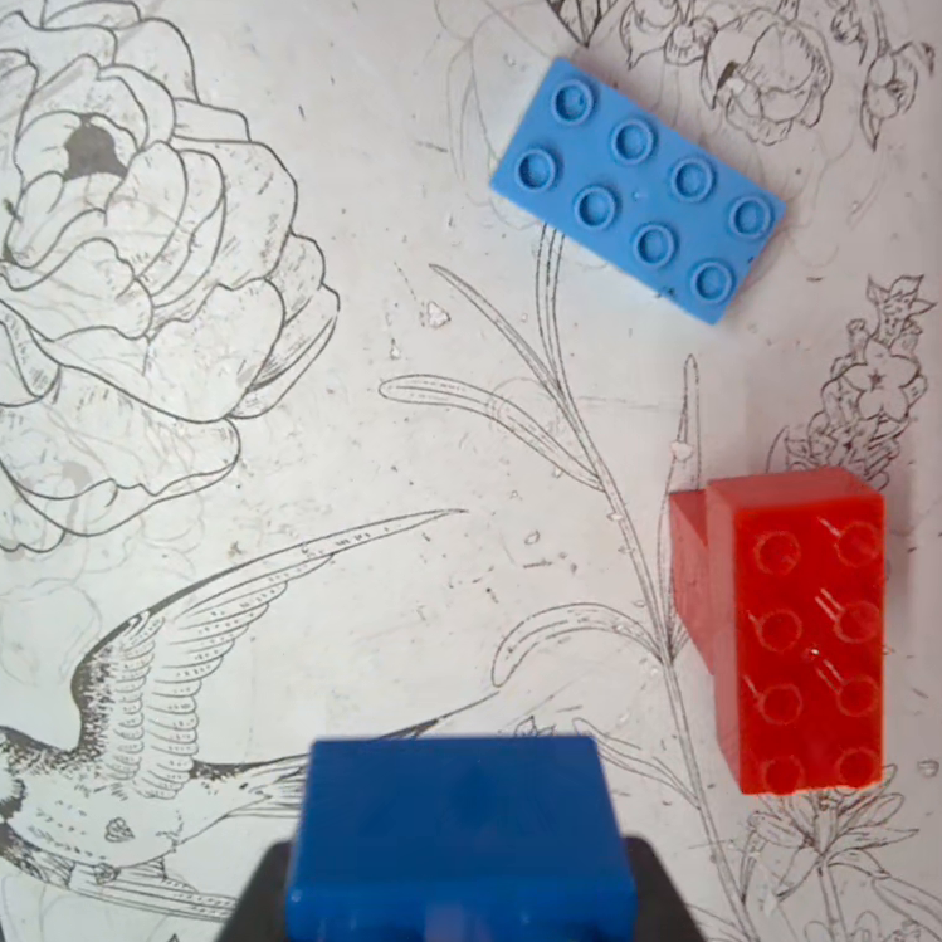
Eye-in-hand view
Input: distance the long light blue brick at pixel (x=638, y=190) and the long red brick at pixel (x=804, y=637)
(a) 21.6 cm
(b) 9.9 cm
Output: (b)
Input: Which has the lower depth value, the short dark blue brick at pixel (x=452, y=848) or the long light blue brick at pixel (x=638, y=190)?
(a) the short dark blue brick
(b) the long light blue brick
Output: (a)
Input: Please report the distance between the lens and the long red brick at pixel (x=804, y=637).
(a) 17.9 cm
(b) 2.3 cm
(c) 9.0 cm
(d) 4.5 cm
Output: (a)
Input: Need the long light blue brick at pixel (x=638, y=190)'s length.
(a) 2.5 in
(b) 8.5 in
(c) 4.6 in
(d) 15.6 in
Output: (a)
